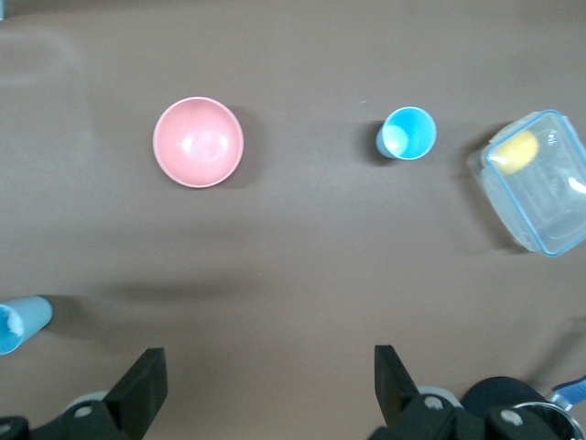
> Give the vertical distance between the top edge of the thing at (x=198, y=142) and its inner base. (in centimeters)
4.0
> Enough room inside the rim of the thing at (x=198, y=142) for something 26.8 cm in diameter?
No
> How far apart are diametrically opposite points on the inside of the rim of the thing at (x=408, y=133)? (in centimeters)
6.9
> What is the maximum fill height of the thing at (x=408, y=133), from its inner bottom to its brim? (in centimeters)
7.9
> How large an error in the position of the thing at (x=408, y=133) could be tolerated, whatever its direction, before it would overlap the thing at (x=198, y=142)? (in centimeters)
20.4
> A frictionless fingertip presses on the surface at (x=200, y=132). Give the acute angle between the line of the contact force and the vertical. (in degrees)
14
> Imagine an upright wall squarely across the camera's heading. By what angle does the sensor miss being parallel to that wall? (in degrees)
86
